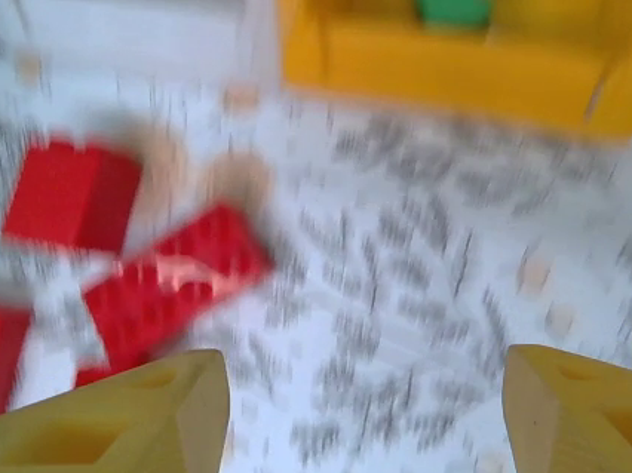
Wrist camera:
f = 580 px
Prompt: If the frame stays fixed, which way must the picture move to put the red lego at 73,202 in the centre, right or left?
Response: right

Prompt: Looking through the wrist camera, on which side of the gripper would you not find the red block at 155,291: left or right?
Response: right

